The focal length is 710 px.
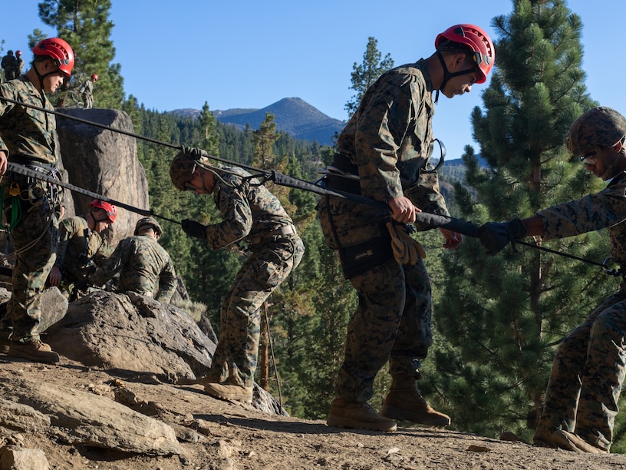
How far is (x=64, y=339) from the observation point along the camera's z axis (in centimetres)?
686

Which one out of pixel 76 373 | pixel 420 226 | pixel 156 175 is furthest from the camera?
pixel 156 175

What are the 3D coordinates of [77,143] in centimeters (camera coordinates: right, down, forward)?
(-510, -197, 1580)

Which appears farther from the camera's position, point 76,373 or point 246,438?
point 76,373

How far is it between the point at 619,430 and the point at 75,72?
26873 mm

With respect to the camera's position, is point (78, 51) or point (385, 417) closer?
point (385, 417)

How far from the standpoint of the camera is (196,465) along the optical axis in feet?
11.0

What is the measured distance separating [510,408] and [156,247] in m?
8.39

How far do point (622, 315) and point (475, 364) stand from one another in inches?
424

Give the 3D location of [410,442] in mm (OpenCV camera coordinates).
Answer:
(573, 1215, 4156)

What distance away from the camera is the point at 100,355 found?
6696 mm

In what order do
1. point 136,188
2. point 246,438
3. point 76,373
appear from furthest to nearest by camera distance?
point 136,188 → point 76,373 → point 246,438

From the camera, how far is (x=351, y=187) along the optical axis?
186 inches

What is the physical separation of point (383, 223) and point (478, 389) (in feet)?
34.9

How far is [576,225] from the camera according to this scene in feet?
13.9

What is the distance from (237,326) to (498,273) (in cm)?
939

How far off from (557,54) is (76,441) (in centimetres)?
1364

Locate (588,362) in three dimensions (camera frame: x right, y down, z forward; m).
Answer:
(1.71, 0.79, 4.35)

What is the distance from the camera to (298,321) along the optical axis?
37308 millimetres

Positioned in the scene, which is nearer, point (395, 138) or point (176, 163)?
point (395, 138)

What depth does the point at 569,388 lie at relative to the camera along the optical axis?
14.8ft

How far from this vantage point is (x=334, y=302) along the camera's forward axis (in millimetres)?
34679

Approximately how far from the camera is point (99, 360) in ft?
21.9
